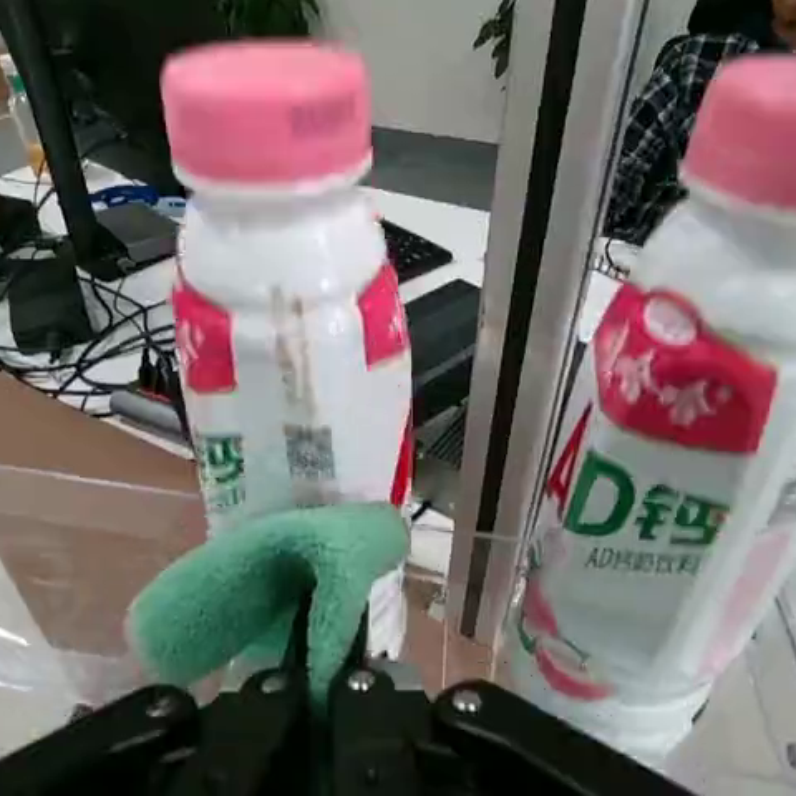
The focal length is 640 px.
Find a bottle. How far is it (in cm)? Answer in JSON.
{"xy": [292, 332], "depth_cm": 13.1}
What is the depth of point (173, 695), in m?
0.104
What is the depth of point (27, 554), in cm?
29.8
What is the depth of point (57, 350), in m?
0.722
